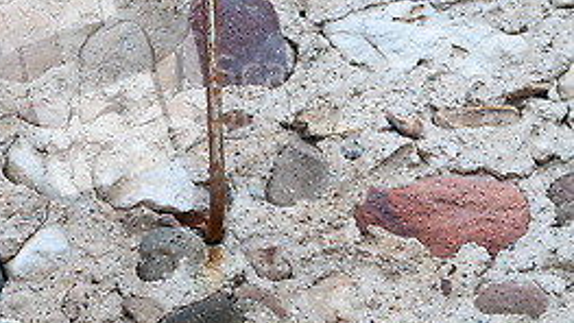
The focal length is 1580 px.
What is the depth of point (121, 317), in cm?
218.2
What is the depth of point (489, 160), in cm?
229.1
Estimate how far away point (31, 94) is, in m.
2.338
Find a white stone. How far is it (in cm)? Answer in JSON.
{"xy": [424, 42], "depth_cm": 239.1}
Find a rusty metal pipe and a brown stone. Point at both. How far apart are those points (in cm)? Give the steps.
Rusty metal pipe: pixel (212, 68), depth ≈ 222.5 cm
Brown stone: pixel (450, 212), depth ≈ 224.7 cm
Gap across the image ≈ 39.6 cm
Depth gap = 224.7 - 222.5 = 2.2 cm
Total distance = √(gap across the image² + depth gap²) = √(39.6² + 2.2²) = 39.7 cm
